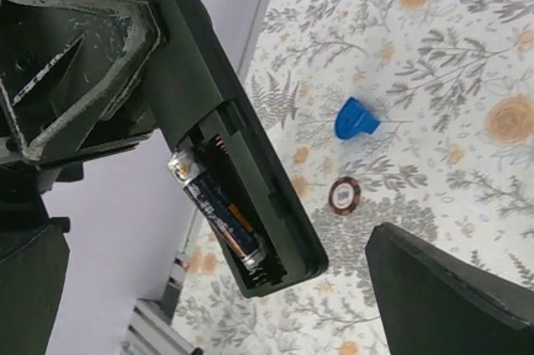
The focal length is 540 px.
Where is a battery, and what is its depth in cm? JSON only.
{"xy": [223, 215], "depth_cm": 16.3}
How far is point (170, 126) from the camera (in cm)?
17.5
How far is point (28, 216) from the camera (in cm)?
31.8
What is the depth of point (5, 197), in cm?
30.8
